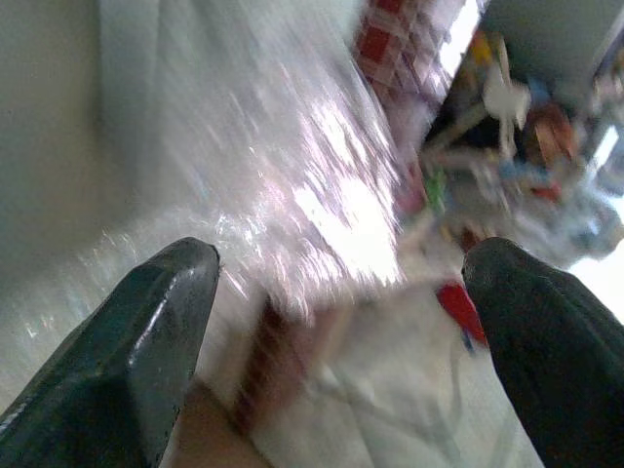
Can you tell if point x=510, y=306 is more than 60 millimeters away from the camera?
yes
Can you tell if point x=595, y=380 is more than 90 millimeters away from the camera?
no
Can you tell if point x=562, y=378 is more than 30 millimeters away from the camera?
yes
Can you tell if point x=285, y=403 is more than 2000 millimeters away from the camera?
no
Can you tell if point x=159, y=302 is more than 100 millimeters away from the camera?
no
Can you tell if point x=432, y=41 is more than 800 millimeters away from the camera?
no
